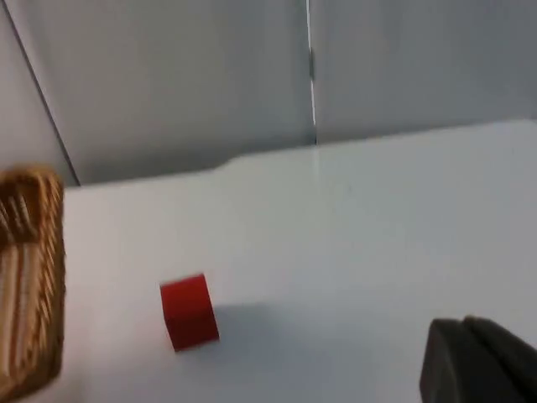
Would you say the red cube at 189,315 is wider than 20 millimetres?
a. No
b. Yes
b
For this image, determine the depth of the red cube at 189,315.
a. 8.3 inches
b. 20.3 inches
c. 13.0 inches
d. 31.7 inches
b
